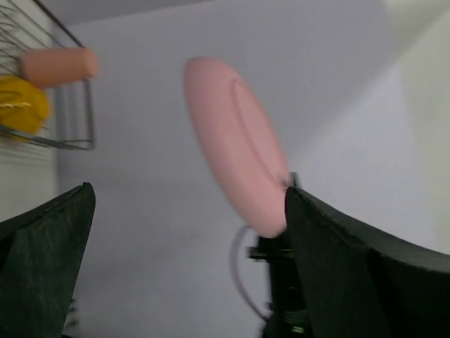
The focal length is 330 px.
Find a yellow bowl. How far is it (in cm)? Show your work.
Position in the image: (21, 107)
Opposite edges: (8, 126), (30, 83)
Span in pixels = sqrt((30 - 8)**2 + (126 - 83)**2) = 48 px
Actual span ~ 8.4 cm
Distance = focal length * actual span / span in pixels = 330 * 8.4 / 48 = 57.8 cm
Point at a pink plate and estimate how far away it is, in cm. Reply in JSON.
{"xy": [235, 133], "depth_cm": 26.7}
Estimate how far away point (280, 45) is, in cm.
83.3
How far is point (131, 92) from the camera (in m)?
0.85
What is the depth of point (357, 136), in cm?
77.5
